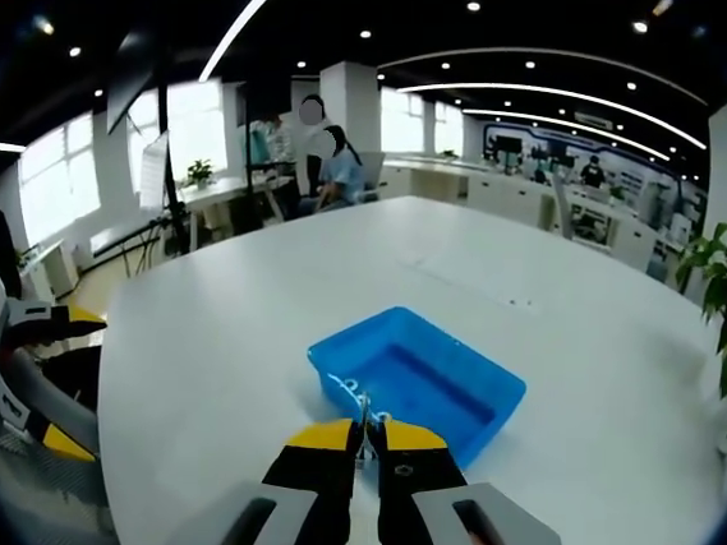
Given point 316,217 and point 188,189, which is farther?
point 188,189

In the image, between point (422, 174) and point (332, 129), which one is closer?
point (332, 129)

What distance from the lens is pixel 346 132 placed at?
3.45 meters

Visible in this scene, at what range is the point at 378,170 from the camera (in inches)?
86.19

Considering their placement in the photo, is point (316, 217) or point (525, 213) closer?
point (316, 217)

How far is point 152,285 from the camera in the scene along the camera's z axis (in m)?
0.48

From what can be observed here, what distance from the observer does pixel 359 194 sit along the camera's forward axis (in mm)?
2092

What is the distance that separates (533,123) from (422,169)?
3.92 m

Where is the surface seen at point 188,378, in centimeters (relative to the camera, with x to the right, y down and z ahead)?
(-21.3, 12.5, 26.0)

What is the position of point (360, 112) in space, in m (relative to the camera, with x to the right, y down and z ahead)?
(-0.039, -2.339, 3.467)

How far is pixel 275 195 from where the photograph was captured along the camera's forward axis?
216.2 cm

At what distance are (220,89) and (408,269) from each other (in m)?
4.52

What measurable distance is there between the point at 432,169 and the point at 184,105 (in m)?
3.75

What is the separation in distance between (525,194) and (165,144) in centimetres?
249.6

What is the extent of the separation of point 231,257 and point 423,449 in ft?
2.04

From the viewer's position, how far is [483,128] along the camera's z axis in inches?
203.06

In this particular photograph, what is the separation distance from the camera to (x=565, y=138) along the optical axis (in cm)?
380.1

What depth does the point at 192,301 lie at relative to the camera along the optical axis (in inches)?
16.34

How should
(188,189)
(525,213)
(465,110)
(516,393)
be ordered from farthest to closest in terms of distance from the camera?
(465,110), (188,189), (525,213), (516,393)

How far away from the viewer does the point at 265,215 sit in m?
2.41

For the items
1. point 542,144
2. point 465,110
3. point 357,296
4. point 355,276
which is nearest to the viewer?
point 357,296

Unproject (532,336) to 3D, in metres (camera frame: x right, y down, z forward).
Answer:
(0.239, 0.087, 0.323)

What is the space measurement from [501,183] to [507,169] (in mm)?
2682
